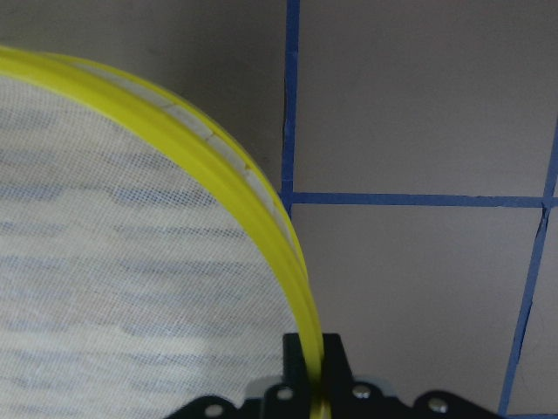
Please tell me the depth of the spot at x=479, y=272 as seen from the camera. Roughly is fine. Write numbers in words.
thirty-eight centimetres
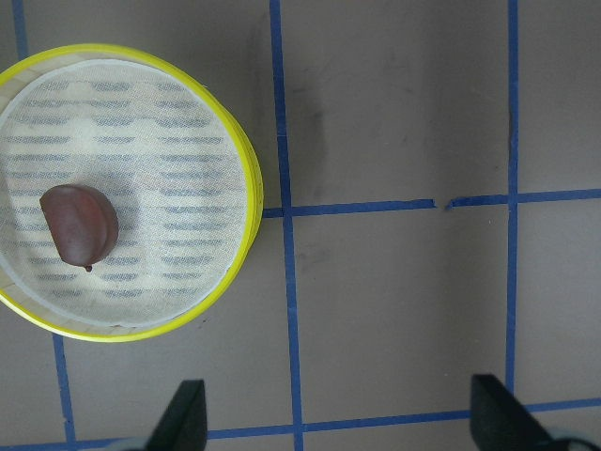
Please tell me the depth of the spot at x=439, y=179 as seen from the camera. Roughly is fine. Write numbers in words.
forty-five centimetres
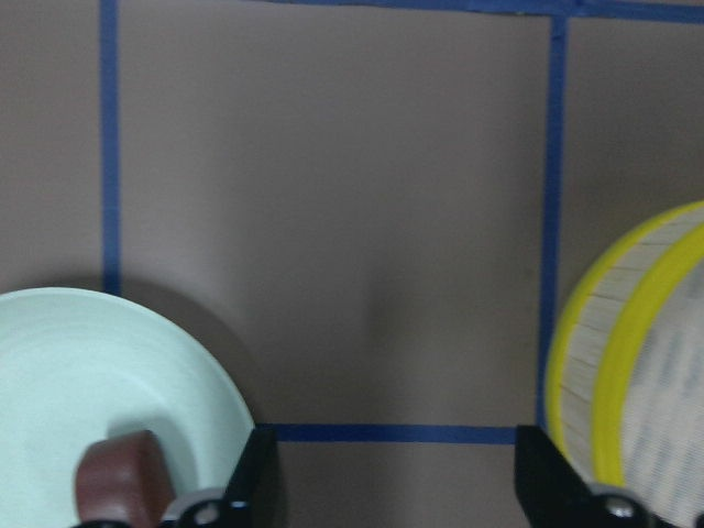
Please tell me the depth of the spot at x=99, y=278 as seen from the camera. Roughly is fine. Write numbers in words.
twenty-eight centimetres
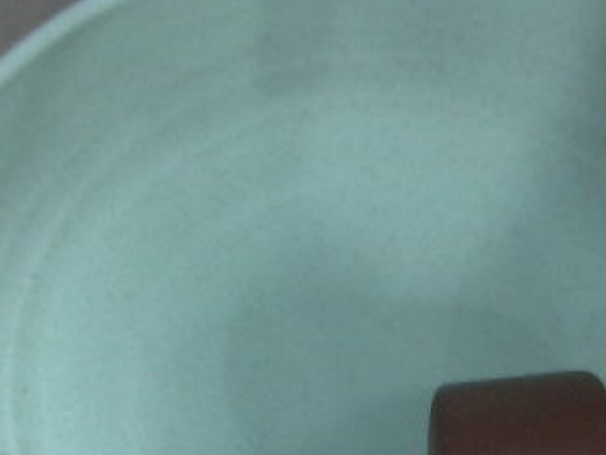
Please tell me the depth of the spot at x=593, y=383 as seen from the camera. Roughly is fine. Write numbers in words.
sixteen centimetres
